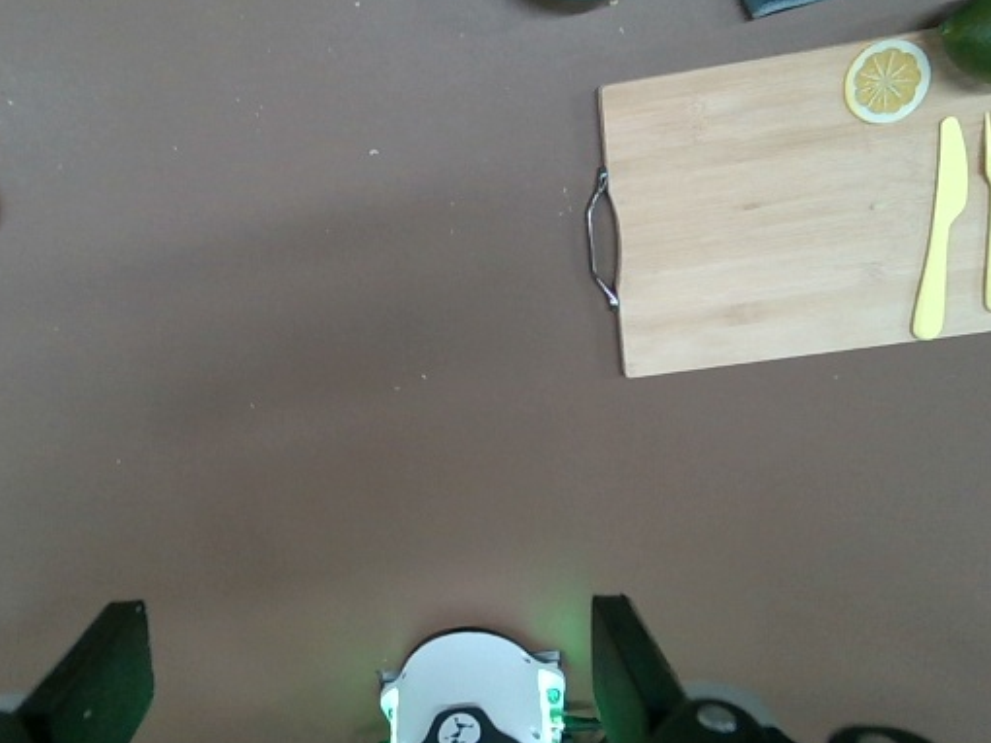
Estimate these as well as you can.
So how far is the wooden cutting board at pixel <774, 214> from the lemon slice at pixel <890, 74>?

0.12 meters.

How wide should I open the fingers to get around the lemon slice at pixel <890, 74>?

0.06 meters.

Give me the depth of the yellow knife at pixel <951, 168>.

0.56 meters.

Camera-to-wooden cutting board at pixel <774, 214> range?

0.58 meters.

